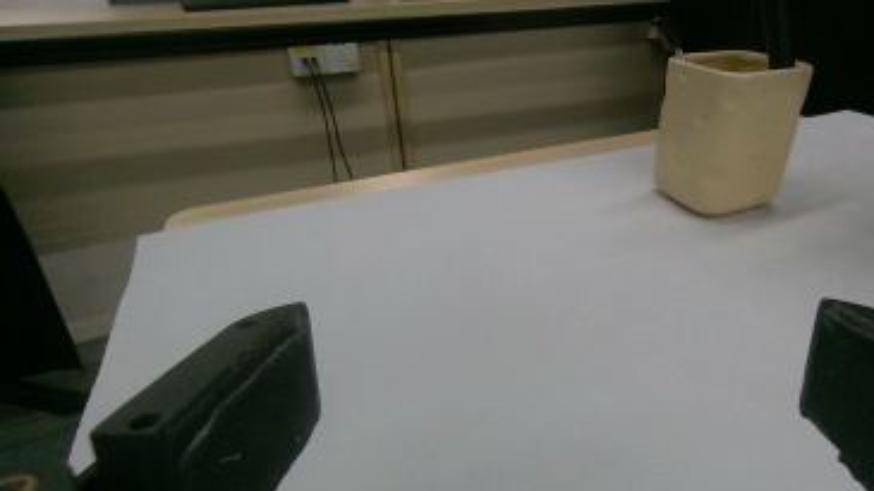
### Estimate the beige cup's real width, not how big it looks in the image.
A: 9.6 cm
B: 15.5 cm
A

